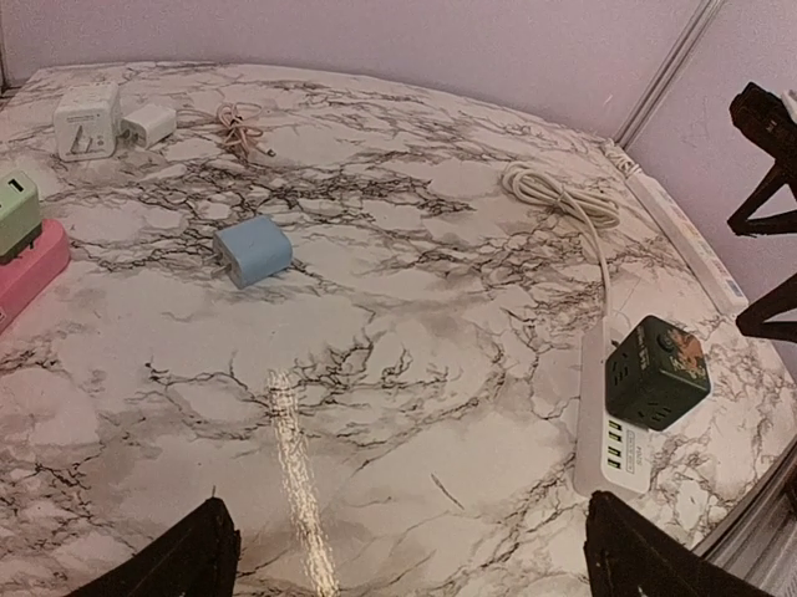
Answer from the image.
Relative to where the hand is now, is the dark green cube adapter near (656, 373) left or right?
Easy: right.

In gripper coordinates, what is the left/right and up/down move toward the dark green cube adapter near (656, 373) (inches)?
Move the gripper 6 in to the right and 2 in down.

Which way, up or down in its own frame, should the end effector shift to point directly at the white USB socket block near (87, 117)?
In the gripper's own frame, pointing straight at the white USB socket block near (87, 117) requires the gripper to move up.

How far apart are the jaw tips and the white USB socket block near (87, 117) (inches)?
roughly 15 in

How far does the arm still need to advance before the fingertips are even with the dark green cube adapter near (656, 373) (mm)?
I'd say 132 mm.

